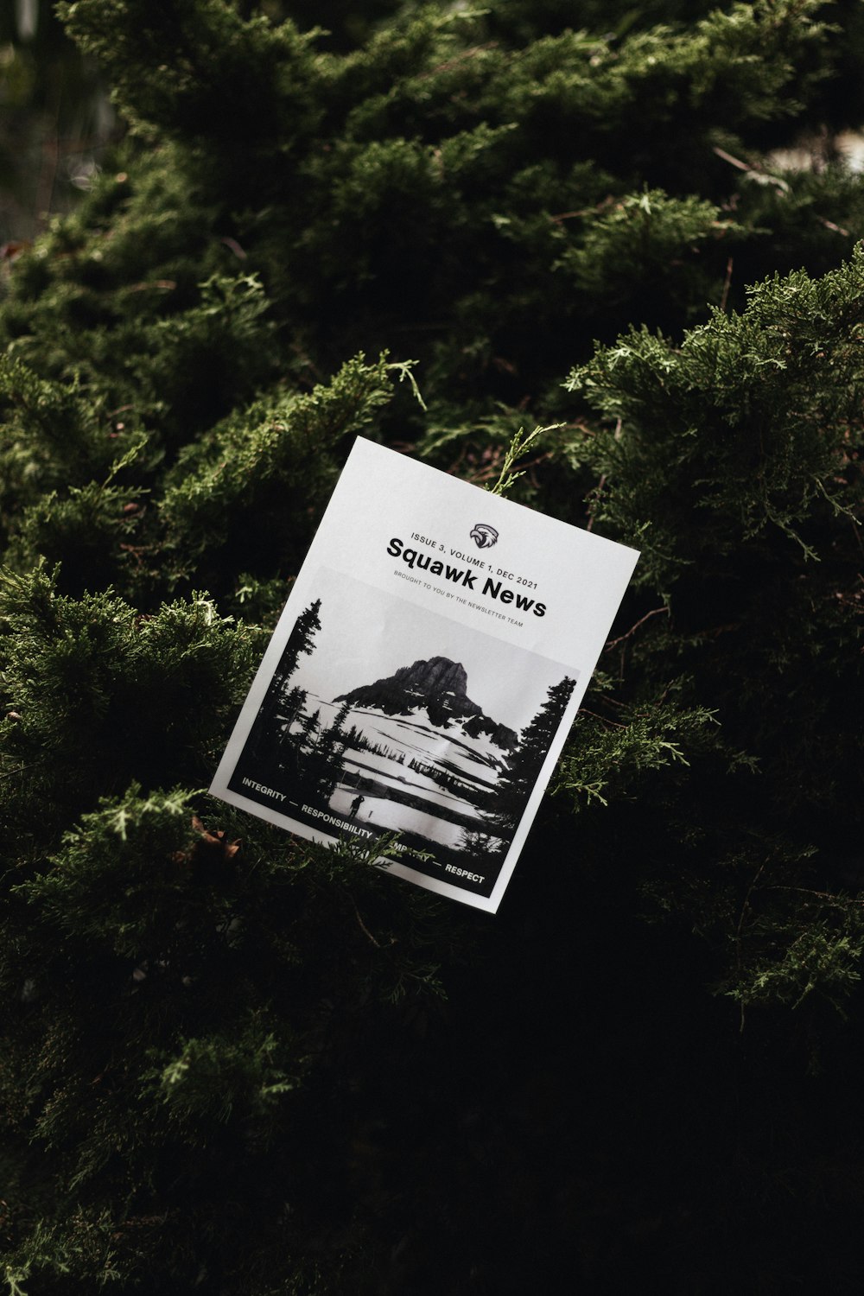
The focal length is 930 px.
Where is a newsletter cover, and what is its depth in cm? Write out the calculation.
Pixel: (425, 674)
Edges: (363, 837), (495, 495)
Span in pixels = √((495 − 363)² + (837 − 495)²) = 367 px
Real span ≈ 26.2 cm
Depth = focal length × real span / span in pixels = 930 × 26.2 / 367 = 66.4 cm
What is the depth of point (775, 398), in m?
0.713
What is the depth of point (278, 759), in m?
0.667
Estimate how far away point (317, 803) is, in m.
0.669
